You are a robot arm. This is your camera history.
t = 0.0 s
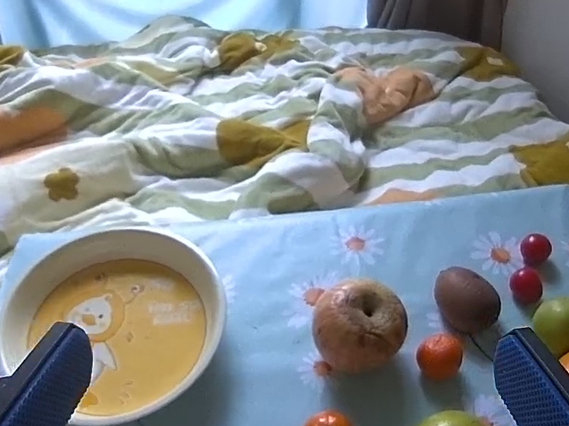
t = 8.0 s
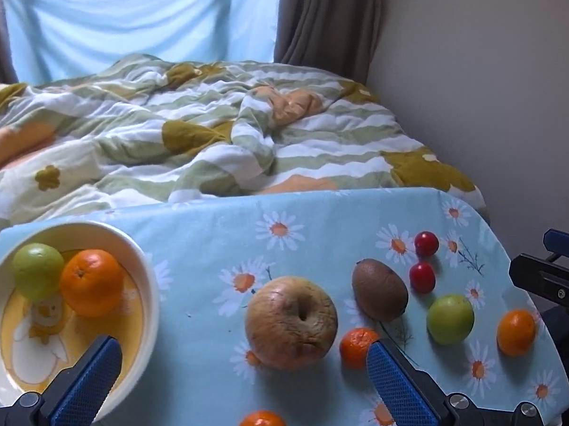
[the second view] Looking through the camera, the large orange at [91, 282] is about 0.208 m away.
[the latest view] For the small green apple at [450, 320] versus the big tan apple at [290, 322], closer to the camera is the big tan apple.
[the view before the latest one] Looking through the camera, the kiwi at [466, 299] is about 0.367 m away.
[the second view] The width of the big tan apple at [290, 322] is 0.069 m.
